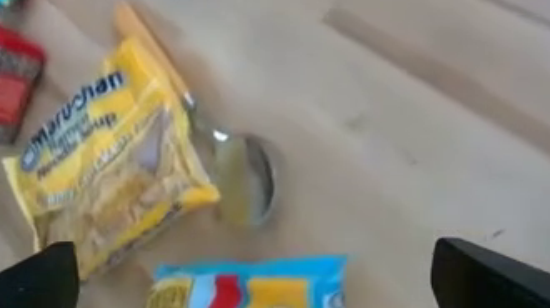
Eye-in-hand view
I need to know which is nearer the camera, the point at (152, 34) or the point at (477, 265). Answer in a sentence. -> Of the point at (152, 34) and the point at (477, 265), the camera is closer to the point at (477, 265).
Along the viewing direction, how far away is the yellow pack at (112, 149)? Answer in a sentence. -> The camera's distance to the yellow pack at (112, 149) comes out to 30.5 centimetres.
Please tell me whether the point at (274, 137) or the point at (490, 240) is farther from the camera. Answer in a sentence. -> Of the point at (274, 137) and the point at (490, 240), the more remote from the camera is the point at (274, 137).
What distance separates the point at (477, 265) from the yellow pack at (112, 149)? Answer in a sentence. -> The distance separating the point at (477, 265) and the yellow pack at (112, 149) is roughly 24.2 centimetres.
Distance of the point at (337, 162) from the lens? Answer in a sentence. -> The point at (337, 162) appears at a camera distance of 27.5 centimetres.
